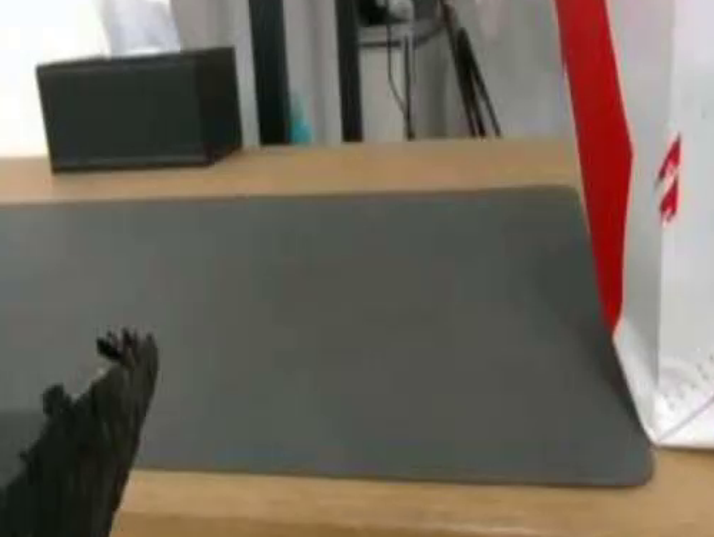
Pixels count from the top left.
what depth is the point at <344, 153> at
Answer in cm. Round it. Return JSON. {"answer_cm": 85}
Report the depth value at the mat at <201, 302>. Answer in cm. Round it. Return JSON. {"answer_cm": 45}
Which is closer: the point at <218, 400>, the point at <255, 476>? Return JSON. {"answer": "point at <255, 476>"}
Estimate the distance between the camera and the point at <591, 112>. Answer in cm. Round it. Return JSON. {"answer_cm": 27}
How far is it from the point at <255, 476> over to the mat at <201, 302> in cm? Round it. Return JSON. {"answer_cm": 19}
